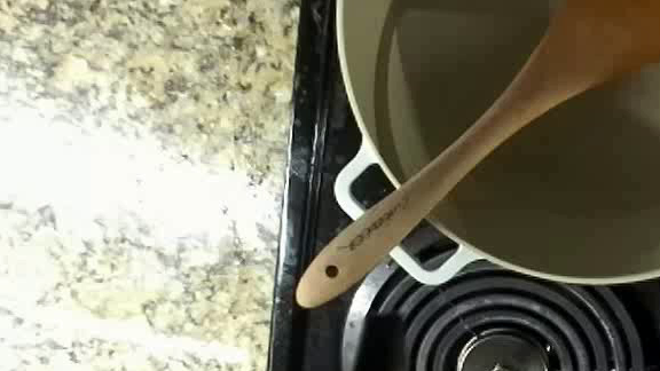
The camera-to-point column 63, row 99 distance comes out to 65.4 cm.
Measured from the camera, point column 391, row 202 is 40.8 cm away.
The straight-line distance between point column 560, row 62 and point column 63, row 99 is 37.8 cm.
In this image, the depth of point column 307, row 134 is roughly 54.9 cm.
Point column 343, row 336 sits 58.3 cm from the camera.
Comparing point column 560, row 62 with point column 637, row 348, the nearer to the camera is point column 560, row 62.
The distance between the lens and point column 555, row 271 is 42.0 cm.
